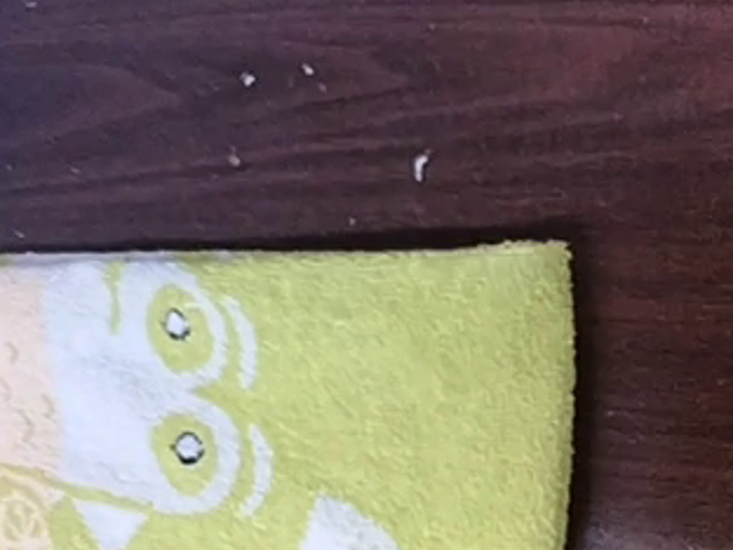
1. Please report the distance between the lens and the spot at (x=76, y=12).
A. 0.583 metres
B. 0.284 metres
B.
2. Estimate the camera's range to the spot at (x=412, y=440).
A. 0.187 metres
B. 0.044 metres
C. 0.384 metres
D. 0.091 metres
A.
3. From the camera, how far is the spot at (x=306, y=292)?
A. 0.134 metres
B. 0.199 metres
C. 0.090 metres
B.
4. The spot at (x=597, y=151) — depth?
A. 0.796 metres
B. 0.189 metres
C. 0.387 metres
B.
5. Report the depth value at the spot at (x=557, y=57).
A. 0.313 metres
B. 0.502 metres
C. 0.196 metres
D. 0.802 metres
C.
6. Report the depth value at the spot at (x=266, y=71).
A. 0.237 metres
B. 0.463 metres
A.
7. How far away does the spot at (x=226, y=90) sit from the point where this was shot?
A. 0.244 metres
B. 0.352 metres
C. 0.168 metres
A.
